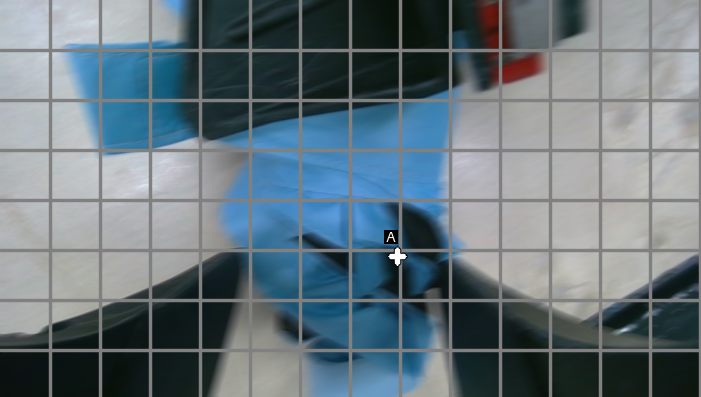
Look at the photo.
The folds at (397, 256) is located 3.2 centimeters from the end effector's fingertips.
